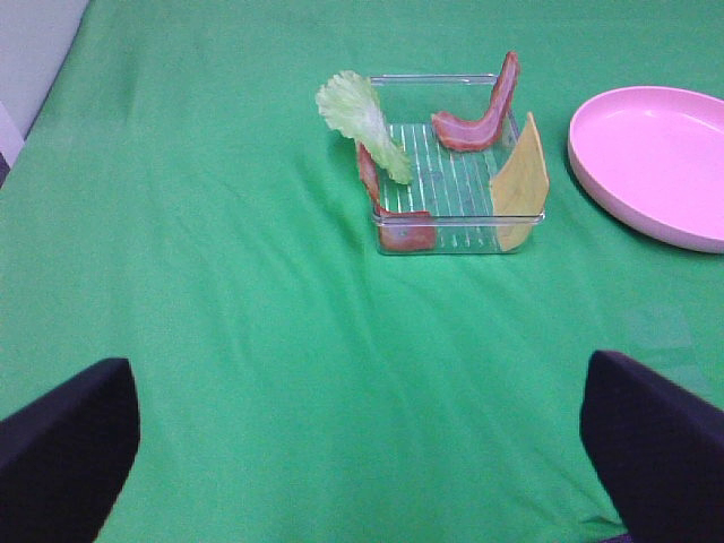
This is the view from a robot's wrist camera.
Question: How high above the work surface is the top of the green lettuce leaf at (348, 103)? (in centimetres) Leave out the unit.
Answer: 6.7

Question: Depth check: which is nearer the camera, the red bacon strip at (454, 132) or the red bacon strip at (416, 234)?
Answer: red bacon strip at (416, 234)

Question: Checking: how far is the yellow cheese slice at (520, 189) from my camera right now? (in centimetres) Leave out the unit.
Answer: 46.1

